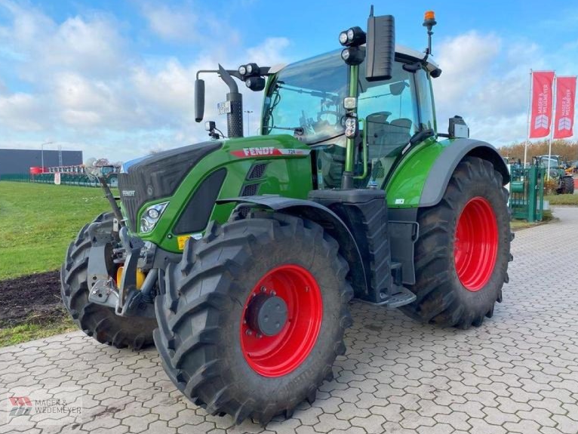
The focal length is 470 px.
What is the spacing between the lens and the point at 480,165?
457 centimetres

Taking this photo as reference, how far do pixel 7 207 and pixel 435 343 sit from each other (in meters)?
20.0

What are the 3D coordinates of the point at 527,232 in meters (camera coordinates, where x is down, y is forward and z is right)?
(0.37, 11.62, 5.87)

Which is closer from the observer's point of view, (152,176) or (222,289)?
(222,289)

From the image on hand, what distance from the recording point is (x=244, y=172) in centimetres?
344

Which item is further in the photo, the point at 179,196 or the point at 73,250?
the point at 73,250

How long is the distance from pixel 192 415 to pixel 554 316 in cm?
386

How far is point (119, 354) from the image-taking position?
4.03 metres

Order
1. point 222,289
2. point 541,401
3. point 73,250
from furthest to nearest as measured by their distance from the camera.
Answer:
point 73,250, point 541,401, point 222,289

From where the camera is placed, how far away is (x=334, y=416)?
2955mm

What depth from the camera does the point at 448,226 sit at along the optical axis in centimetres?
403

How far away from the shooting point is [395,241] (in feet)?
13.2

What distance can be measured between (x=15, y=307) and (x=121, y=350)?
1.91m

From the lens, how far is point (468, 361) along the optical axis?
12.4ft

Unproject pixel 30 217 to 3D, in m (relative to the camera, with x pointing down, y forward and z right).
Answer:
(0.00, 14.80, -8.06)

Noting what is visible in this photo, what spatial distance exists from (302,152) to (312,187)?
1.04 ft

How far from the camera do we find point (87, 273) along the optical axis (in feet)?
11.7

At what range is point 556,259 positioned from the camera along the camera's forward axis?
8080mm

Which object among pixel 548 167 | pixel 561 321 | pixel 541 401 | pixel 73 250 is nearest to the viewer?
pixel 541 401

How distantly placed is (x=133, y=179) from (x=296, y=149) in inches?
49.9

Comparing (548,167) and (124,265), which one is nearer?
(124,265)

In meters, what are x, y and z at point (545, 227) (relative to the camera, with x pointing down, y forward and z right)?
(0.28, 12.44, 6.74)

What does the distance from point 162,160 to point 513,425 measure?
9.03 feet
